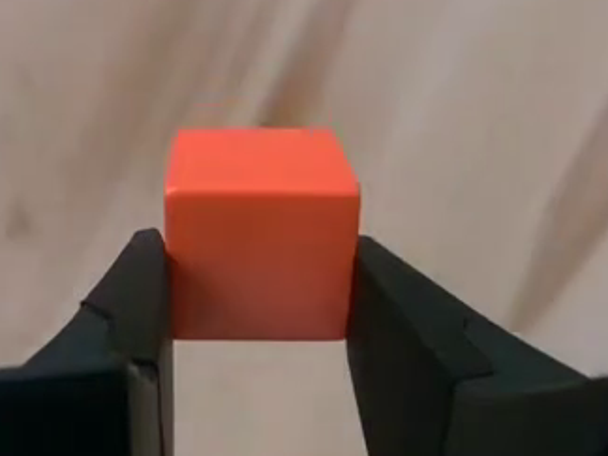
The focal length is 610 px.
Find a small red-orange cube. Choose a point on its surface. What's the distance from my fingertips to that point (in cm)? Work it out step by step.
Where the fingertips would meet: at (283, 271), depth ≈ 11.0 cm
Small red-orange cube: at (263, 194), depth ≈ 8.9 cm
Ahead = object depth − fingertip depth = 8.9 − 11.0 = -2.1 cm
Right of the fingertips ≈ -0.5 cm
Down from the fingertips ≈ -1.5 cm
Total distance = √(ahead² + right² + down²) = √((-2.1)² + (-0.5)² + (-1.5)²) = 2.6 cm
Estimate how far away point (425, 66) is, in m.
0.173
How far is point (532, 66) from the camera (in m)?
0.176
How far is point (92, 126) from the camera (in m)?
0.167
